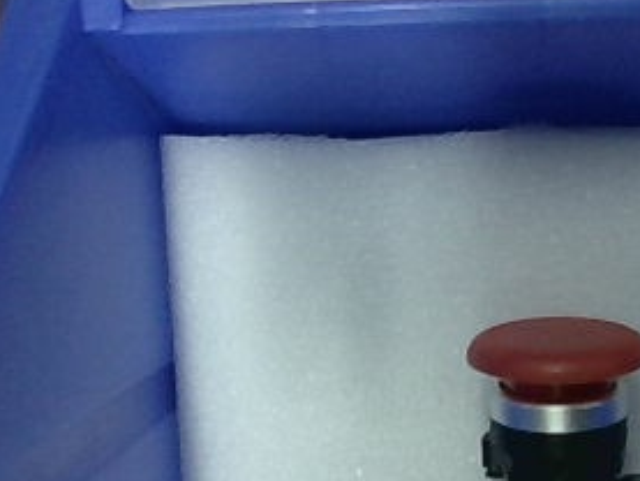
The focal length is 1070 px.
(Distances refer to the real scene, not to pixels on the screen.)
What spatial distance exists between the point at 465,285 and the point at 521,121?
40mm

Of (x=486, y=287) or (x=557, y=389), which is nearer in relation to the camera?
(x=557, y=389)

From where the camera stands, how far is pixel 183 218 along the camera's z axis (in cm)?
25.4

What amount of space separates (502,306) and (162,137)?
0.284 feet

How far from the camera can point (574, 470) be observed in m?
0.216

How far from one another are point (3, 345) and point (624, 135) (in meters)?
0.137

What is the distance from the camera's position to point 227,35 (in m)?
0.214

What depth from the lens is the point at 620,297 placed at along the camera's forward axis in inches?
9.44

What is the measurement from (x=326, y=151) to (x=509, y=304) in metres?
0.055

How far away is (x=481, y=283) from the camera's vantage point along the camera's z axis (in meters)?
0.245

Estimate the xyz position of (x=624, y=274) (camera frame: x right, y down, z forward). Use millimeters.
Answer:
(70, 8, 239)

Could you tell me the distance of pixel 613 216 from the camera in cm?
23.8

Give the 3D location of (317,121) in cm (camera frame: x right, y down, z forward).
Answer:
(0.0, -2.7, 24.5)

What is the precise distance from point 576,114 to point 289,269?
0.245 feet

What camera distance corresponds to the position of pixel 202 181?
0.829 ft

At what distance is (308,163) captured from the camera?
249mm

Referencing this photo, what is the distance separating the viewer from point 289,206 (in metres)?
0.250

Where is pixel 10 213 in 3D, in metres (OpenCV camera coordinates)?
(-0.051, -0.004, 0.188)

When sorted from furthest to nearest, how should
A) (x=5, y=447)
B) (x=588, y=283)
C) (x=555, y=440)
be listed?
(x=588, y=283)
(x=555, y=440)
(x=5, y=447)

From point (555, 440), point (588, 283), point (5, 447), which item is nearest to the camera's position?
point (5, 447)

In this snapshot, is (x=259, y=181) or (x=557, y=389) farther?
(x=259, y=181)

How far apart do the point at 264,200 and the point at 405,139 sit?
0.035 meters
